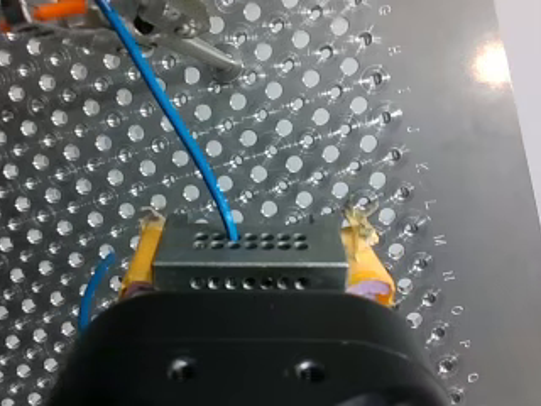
1. Range to the clip at x=173, y=22? Give it in millimetres. Number only.
172
2. Say the depth of the spot at x=10, y=178. Give it in millimetres. Number only.
299
3. Kindly provide the distance between the spot at x=384, y=389 and the clip at x=173, y=22. Give it in millimetres. Number only.
141
4. Range to the spot at x=482, y=371? Give it in millimetres. Number only.
308
5. am i right that the spot at x=384, y=389 is further from camera than the spot at x=16, y=303
Reply YES or NO.
NO.
6. Please report the distance between the lens and the spot at x=342, y=203. Give it in millimetres. Number only.
291
7. Depth to the spot at x=22, y=315, please. Give it in millimetres. Number only.
312
